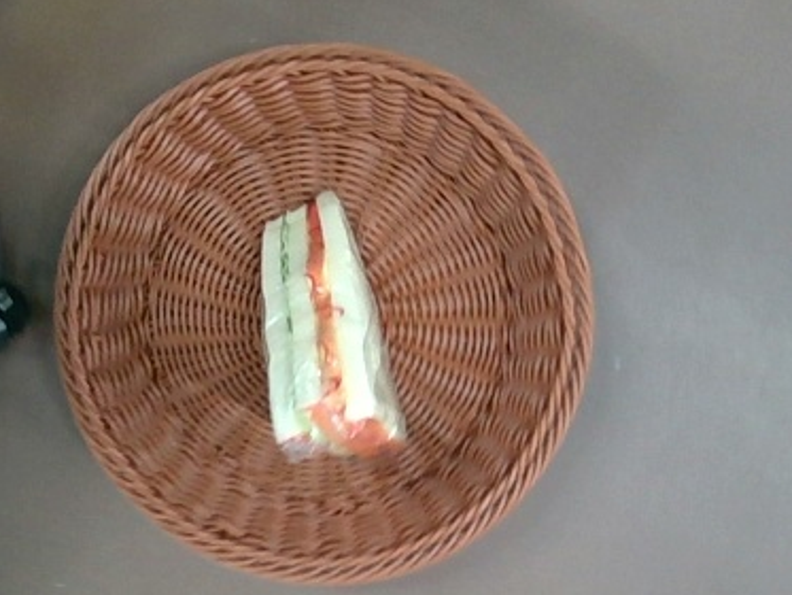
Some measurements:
Question: How much distance separates the camera from the sandwich?
Answer: 400 millimeters.

Question: Width across the basket, please.
Answer: 292 millimeters.

Question: Based on this photo, what's the distance between the sandwich located at (x=330, y=328) and the basket located at (x=506, y=162)?
Answer: 129 millimeters.

